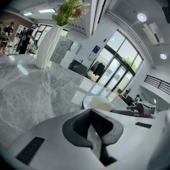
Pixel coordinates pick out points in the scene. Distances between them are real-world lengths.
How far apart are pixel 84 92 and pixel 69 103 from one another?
0.123 metres

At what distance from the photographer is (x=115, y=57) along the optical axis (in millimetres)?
2836

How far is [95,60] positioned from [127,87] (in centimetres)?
340.7

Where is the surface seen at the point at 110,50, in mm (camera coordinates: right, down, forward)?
(1649, -2312, 2670)

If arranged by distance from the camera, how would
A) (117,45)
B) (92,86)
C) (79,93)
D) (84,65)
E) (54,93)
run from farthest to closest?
1. (117,45)
2. (84,65)
3. (92,86)
4. (79,93)
5. (54,93)

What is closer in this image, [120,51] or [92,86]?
[92,86]

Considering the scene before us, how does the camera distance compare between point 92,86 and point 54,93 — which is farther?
point 92,86

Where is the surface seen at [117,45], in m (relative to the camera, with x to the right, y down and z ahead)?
(2.133, -2.760, 2.507)

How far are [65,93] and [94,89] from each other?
0.866 ft

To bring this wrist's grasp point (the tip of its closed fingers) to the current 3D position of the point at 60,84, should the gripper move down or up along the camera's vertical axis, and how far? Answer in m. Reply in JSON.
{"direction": "up", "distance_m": 0.057}

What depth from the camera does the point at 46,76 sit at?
190 millimetres

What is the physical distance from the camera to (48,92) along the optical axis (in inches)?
5.47

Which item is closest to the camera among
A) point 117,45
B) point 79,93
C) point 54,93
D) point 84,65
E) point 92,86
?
point 54,93

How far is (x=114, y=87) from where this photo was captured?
11.986ft

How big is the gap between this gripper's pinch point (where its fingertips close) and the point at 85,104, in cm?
8.4

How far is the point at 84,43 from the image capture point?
95.82 inches

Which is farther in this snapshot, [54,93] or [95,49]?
[95,49]

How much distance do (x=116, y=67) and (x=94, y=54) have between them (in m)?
1.901

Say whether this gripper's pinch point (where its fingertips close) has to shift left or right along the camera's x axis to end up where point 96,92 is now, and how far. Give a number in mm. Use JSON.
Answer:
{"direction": "right", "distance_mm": 67}

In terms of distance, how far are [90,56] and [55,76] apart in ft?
9.839

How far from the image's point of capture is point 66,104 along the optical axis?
14.3 centimetres

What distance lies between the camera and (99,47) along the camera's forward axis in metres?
2.476

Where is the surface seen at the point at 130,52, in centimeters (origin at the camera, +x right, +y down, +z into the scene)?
(339.1, -254.2, 254.3)

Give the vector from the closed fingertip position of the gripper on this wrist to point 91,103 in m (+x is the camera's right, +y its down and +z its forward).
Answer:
(0.007, 0.028, 0.100)

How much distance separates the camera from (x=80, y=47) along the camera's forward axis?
2496 mm

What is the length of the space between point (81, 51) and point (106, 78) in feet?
8.312

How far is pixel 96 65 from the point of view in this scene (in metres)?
2.709
